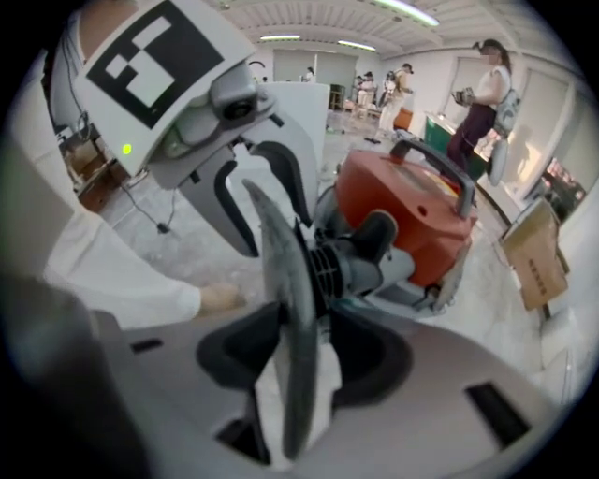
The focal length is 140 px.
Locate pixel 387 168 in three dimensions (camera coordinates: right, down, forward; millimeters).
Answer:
(100, -80, 146)

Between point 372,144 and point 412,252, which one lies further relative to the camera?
point 372,144

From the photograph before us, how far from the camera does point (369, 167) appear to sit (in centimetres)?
13.6

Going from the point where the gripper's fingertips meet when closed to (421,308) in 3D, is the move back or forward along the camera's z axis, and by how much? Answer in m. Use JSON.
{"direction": "forward", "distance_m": 0.039}

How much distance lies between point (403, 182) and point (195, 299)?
0.542 meters

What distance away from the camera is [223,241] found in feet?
1.932

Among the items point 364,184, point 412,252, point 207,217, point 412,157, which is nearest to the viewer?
point 207,217

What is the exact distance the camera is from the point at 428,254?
0.362 feet

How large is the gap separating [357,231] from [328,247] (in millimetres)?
31

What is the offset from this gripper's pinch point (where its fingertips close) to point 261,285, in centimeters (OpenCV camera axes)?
(-14.8, 13.3, 38.5)

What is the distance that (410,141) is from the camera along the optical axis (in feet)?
0.497

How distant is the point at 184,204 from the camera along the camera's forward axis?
71.9 centimetres

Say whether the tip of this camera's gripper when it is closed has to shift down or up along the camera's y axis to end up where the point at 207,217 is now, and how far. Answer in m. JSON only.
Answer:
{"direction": "up", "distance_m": 0.066}

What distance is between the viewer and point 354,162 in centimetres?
15.3

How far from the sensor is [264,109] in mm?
75

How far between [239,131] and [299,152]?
4.9cm

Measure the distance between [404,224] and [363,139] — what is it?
226.2 centimetres

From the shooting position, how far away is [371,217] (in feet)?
0.330

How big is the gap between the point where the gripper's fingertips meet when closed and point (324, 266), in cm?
4.0

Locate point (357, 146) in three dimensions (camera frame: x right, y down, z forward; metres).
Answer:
(0.664, -1.091, 1.488)

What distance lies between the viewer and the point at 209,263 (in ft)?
1.713

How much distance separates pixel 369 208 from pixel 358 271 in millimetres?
67

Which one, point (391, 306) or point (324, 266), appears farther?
point (391, 306)

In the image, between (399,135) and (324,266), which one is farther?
(399,135)

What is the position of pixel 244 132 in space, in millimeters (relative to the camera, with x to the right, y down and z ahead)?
(-42, -73, 82)

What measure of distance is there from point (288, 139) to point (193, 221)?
80.4 centimetres

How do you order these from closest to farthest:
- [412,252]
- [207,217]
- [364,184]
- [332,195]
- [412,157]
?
[207,217] → [412,252] → [364,184] → [332,195] → [412,157]
